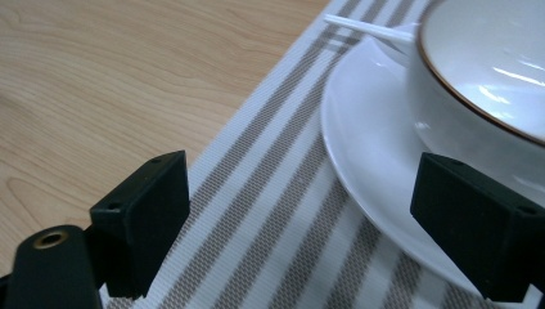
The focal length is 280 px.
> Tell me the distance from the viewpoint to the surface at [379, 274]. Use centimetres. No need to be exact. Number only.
14
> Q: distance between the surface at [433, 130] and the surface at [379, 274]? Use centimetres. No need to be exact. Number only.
7
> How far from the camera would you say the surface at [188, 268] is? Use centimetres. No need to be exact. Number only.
14
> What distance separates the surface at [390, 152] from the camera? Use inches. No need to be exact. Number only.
7
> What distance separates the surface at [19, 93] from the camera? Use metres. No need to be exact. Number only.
0.23
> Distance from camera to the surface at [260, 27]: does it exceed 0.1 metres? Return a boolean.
true
